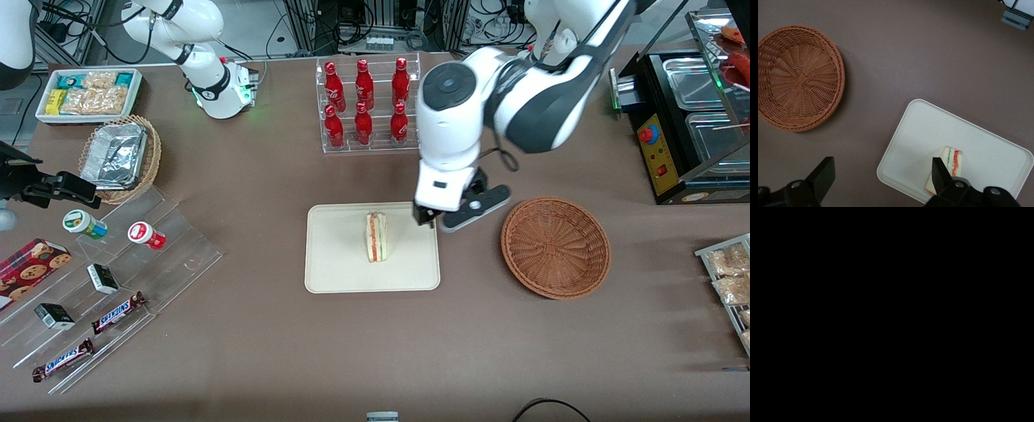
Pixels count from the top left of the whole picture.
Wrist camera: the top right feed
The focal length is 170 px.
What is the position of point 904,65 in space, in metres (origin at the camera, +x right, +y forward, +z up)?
(0.021, 0.488, 0.117)

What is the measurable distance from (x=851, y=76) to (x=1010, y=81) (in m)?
0.45

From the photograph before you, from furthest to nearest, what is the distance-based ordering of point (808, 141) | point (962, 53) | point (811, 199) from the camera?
point (808, 141) > point (962, 53) > point (811, 199)

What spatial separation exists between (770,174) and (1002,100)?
0.73 m

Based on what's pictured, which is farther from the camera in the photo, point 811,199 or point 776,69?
point 776,69

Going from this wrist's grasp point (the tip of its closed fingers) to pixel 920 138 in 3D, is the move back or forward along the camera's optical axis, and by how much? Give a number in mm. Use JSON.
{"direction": "forward", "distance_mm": 318}

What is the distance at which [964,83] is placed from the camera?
0.47 metres

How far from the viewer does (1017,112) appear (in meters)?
0.46

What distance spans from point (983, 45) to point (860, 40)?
14.03 inches

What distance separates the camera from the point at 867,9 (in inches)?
19.62

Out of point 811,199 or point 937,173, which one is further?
point 937,173

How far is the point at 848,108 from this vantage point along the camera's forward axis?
1.637 ft

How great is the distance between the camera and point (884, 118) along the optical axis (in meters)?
0.49

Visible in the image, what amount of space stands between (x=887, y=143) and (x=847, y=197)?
0.20m

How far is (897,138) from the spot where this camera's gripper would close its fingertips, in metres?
0.33

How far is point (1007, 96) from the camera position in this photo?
1.527 ft

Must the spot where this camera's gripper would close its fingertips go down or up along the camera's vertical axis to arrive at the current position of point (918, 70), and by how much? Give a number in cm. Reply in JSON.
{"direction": "up", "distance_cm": 15.3}

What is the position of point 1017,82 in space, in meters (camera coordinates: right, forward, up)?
(0.335, 0.464, 0.066)

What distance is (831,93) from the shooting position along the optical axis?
0.49 m

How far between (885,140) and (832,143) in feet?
0.53

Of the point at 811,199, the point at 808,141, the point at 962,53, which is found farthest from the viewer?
the point at 808,141

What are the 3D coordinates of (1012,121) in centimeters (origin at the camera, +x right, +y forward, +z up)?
(32.1, 46.4, -4.5)

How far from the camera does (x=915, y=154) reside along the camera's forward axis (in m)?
0.48

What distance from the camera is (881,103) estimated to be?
1.616ft

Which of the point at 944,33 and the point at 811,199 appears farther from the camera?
the point at 944,33

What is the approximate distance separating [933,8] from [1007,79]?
29.5cm

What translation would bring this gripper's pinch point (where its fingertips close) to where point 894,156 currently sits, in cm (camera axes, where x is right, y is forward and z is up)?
(0.3, 32.4, -9.5)
